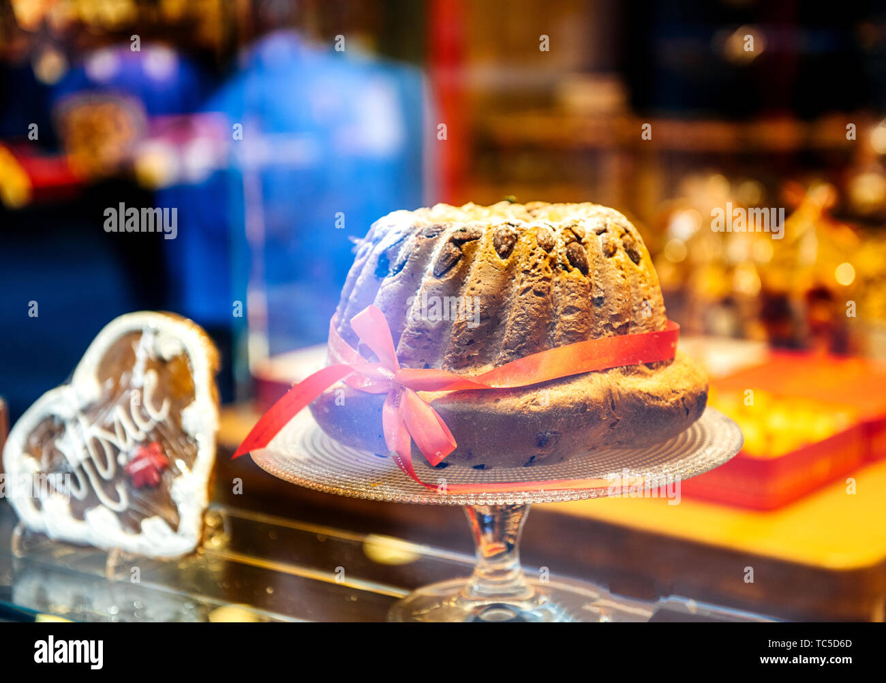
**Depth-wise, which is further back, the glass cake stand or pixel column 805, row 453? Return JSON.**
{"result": "pixel column 805, row 453"}

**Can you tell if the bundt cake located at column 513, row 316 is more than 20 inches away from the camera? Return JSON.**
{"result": true}

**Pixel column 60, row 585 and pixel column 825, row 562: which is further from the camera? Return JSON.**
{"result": "pixel column 825, row 562"}

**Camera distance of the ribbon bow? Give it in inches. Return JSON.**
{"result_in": 34.6}

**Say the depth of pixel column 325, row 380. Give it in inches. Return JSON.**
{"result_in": 35.6}

